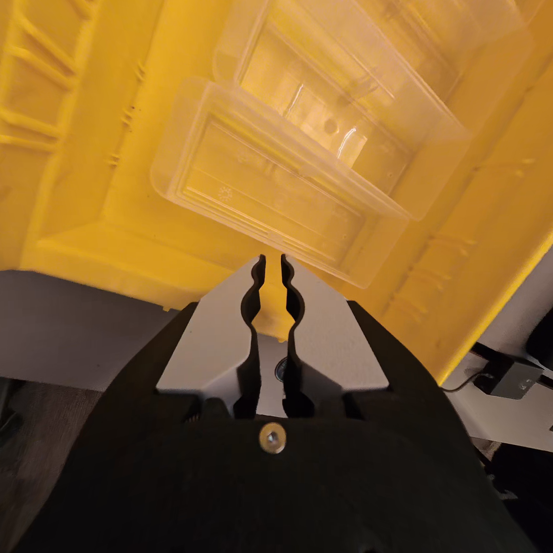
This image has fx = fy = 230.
Query: Please tell me the depth of the spot at pixel [373, 352] as seen from the camera.
(A) 2 centimeters
(B) 4 centimeters
(C) 1 centimeter
(D) 7 centimeters
Result: (D)
Query: How far apart are the bin at [90, 179] and the spot at pixel [60, 251] in real space, point to point?
(A) 4 centimeters
(B) 13 centimeters
(C) 9 centimeters
(D) 6 centimeters
Result: (A)
Query: What's the camera depth reading for the bin at [90, 179]?
(A) 5 centimeters
(B) 12 centimeters
(C) 2 centimeters
(D) 1 centimeter
Result: (B)
